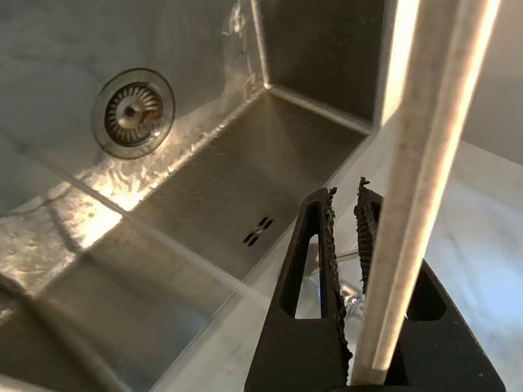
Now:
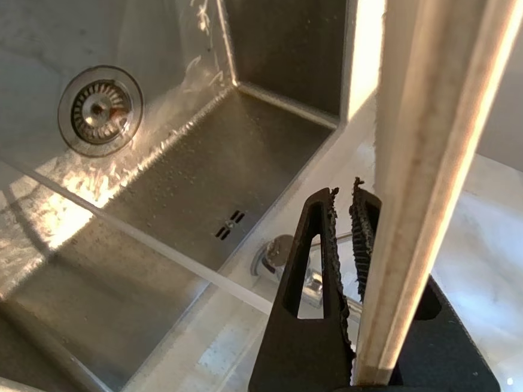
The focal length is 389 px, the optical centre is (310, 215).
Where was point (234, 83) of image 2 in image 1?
[266, 86]
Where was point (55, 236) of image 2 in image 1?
[87, 237]
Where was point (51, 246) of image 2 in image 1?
[82, 246]
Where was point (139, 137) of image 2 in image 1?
[170, 140]
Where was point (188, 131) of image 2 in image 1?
[219, 134]
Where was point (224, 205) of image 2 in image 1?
[253, 211]
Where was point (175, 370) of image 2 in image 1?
[198, 376]
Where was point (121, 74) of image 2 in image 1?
[155, 76]
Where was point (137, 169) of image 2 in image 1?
[168, 172]
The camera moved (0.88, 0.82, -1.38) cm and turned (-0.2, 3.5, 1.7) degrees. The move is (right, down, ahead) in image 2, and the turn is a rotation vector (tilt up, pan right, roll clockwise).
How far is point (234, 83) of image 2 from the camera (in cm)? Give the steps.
Same point in image 1: (266, 86)
Lens distortion: small
Without the rotation = (266, 86) rotated by (0.2, -3.5, -1.7) degrees = (238, 85)
Disparity in x = 238 − 234 = 4 px, too small to triangulate
Estimated depth ≈ 66.7 cm
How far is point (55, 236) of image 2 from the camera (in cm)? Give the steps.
Same point in image 1: (87, 237)
Lens distortion: small
Without the rotation = (87, 237) rotated by (0.2, -3.5, -1.7) degrees = (55, 244)
Disparity in y = 244 − 236 = 8 px, too small to triangulate
Estimated depth ≈ 48.4 cm
